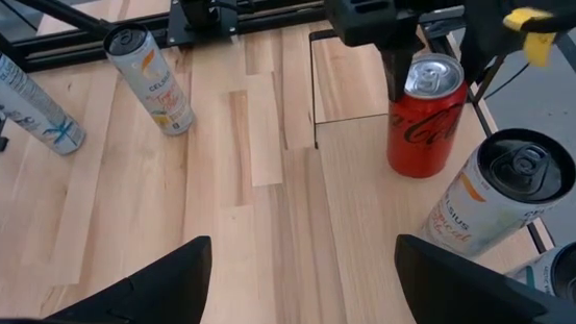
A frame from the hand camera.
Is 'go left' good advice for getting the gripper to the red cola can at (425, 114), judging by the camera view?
No
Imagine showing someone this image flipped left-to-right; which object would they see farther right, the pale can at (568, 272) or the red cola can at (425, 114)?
The red cola can
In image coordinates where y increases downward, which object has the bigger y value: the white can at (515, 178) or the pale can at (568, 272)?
The pale can
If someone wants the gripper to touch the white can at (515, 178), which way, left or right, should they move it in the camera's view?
Right
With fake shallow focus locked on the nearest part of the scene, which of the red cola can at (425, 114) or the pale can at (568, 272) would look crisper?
The pale can
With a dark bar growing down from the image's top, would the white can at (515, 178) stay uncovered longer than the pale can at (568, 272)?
No
